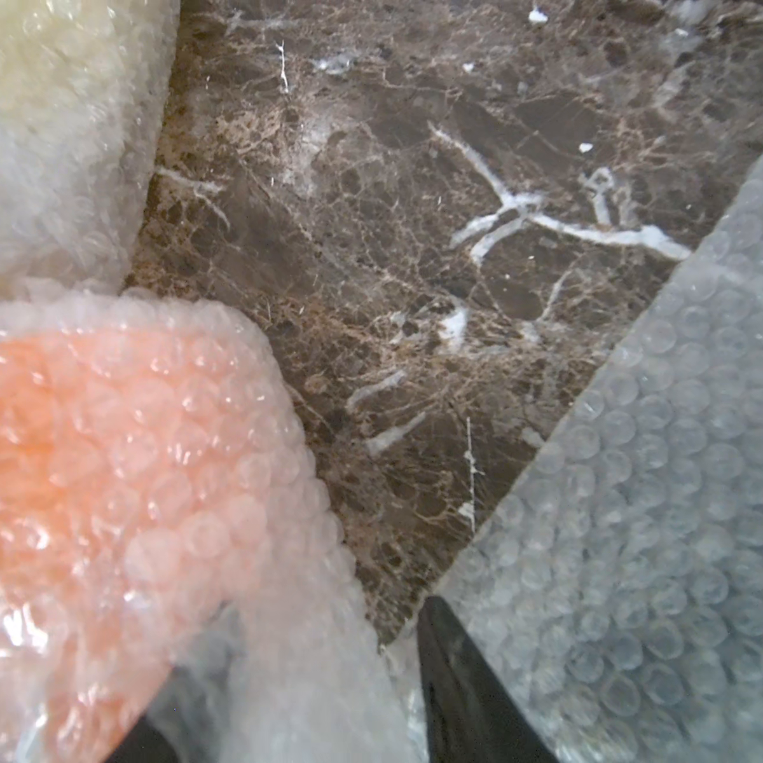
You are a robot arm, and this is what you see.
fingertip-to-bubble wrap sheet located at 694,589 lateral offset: 4 inches to the right
